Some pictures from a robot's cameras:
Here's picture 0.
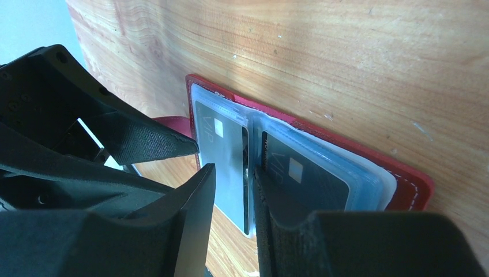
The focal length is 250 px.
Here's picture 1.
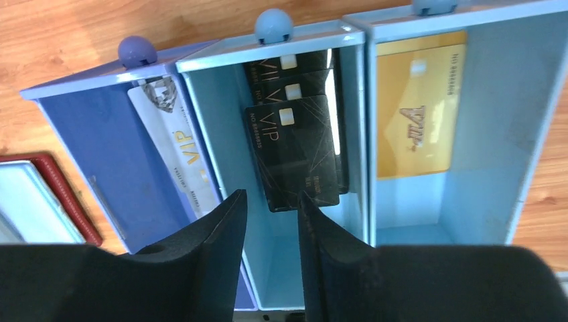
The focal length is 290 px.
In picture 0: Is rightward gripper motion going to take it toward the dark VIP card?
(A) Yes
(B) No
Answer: A
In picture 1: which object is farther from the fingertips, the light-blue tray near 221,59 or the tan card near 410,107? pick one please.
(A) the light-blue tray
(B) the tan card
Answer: B
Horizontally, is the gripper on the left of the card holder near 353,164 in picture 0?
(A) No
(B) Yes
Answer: B
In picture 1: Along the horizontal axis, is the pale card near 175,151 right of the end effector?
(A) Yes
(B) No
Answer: B
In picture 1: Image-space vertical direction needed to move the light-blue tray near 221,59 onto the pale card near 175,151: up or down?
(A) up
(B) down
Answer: B
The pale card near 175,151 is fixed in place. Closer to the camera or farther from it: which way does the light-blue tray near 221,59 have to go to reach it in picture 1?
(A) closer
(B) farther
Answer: B
